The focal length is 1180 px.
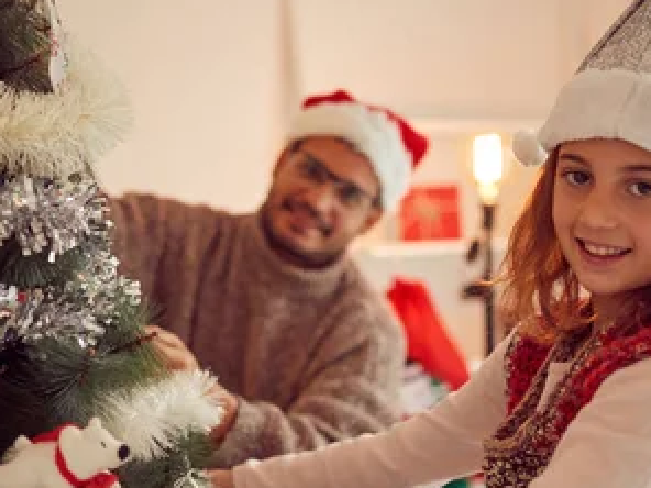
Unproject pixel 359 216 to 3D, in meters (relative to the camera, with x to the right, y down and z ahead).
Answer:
(0.07, -0.06, 2.52)

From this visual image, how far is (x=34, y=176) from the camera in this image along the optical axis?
43.0 inches

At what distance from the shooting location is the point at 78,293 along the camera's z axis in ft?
3.68

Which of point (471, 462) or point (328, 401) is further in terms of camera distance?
point (328, 401)

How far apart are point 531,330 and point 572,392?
22 cm

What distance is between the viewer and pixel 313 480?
4.87 feet

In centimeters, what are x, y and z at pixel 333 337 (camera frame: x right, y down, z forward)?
(2, 19, 242)

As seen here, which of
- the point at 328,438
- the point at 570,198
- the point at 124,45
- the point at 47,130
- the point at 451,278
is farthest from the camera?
the point at 451,278

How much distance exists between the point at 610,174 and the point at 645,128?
0.24 feet

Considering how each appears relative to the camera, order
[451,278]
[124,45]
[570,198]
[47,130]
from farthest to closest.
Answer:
[451,278]
[124,45]
[570,198]
[47,130]

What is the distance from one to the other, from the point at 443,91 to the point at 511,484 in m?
2.69

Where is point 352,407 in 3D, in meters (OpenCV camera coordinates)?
(0.05, 0.33, 2.35)

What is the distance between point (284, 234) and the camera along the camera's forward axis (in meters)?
2.44

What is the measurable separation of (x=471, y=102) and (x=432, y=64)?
0.67 ft

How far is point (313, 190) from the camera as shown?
8.10 feet

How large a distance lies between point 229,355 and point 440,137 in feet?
5.59

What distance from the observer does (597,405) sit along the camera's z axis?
116cm

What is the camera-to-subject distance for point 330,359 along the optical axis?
2.40 m

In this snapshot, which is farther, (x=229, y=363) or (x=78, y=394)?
(x=229, y=363)

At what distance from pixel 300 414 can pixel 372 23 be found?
5.68ft

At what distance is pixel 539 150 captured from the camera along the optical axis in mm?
1467

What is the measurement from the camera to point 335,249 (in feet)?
8.14

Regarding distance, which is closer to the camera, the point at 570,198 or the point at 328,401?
the point at 570,198
